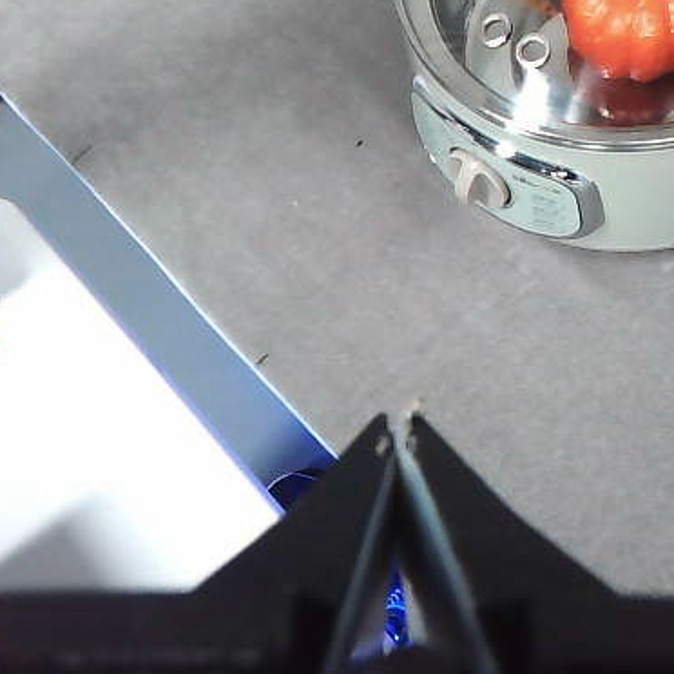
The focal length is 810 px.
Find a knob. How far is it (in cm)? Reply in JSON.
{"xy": [479, 183], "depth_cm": 41.6}
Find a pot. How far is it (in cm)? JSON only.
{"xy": [591, 162], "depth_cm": 36.8}
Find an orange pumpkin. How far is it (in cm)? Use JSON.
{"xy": [640, 2], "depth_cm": 41.6}
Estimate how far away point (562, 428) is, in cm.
45.3
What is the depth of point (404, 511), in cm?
11.4
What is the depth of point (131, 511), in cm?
48.7
